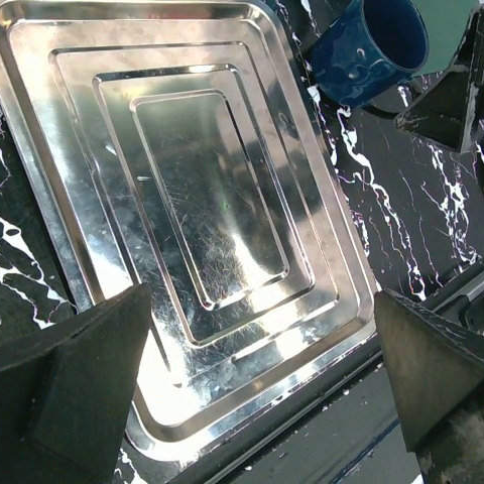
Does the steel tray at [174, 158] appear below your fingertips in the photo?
Nope.
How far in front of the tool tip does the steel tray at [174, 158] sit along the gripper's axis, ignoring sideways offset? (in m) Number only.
0.176
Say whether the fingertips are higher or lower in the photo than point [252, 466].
Higher.
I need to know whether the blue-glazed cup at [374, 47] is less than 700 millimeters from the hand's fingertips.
Yep.
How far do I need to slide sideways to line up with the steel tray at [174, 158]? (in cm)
left 7.6
